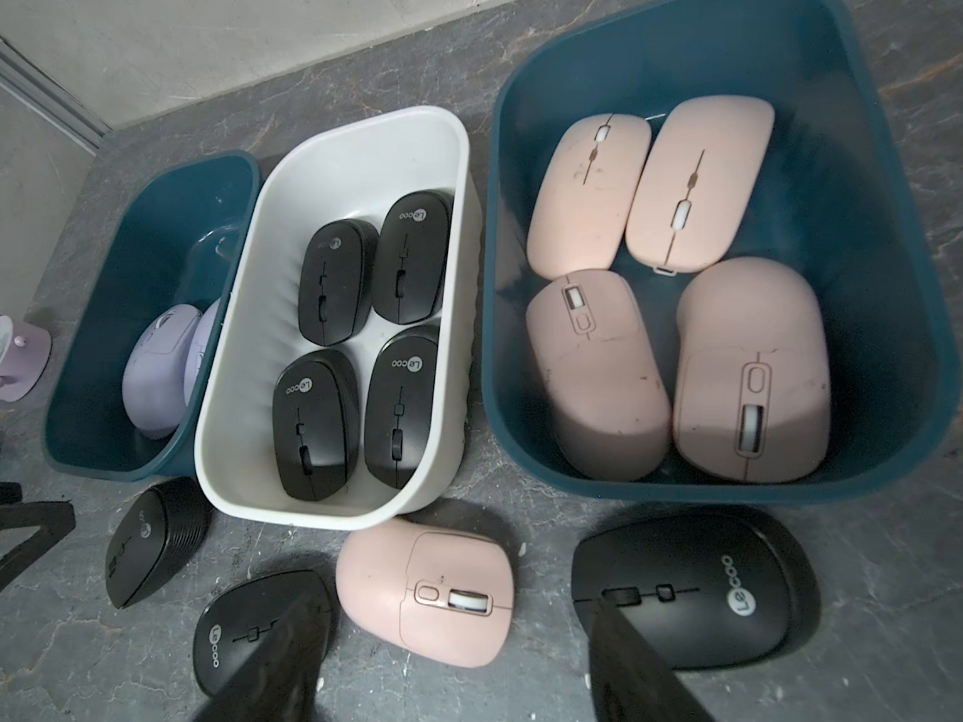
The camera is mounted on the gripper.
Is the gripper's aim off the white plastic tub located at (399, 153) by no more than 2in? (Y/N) N
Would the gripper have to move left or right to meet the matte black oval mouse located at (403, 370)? left
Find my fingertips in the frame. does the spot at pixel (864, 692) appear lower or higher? lower
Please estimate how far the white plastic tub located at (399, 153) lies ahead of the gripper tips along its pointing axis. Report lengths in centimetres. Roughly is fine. 26
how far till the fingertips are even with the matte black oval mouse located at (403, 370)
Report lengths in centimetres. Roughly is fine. 16
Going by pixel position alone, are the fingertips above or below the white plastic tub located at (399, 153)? below
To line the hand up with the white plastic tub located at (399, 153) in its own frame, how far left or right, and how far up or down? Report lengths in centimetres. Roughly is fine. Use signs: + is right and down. (-4, -9)
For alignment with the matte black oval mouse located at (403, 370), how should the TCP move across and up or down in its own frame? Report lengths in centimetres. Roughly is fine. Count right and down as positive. (-3, 2)
